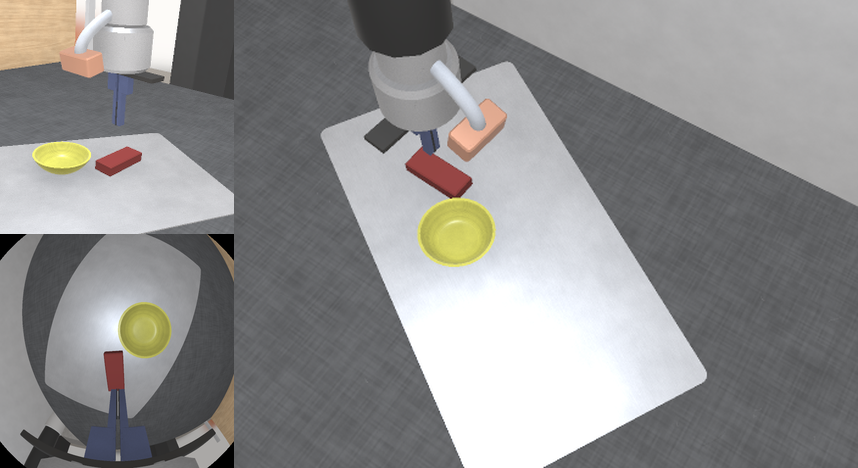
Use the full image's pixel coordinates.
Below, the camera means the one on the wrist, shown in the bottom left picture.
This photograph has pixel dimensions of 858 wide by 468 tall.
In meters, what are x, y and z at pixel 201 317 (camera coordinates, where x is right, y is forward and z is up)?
(0.185, 0.131, 0.074)

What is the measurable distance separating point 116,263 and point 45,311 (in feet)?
0.539

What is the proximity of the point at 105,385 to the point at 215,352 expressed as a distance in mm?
303

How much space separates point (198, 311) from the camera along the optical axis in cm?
12.8

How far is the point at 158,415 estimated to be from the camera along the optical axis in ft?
0.650

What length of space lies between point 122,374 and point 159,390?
0.338 ft

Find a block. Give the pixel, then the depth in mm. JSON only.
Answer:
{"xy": [114, 369], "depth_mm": 142}

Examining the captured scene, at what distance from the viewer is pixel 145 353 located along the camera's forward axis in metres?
0.134

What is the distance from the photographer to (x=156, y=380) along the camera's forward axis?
0.165 meters

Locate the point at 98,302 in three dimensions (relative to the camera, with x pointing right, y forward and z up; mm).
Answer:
(-30, 131, 78)

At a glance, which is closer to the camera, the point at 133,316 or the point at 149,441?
the point at 133,316

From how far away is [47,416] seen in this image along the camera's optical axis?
0.340 meters

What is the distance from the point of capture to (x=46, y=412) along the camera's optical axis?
34.7cm

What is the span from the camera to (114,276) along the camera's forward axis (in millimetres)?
119

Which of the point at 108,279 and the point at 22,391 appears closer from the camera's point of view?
the point at 108,279

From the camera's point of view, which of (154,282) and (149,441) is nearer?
(154,282)

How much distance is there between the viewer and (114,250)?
0.329 ft

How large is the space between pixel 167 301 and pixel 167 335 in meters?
0.065

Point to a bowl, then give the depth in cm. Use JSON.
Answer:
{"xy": [144, 330], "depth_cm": 13.8}
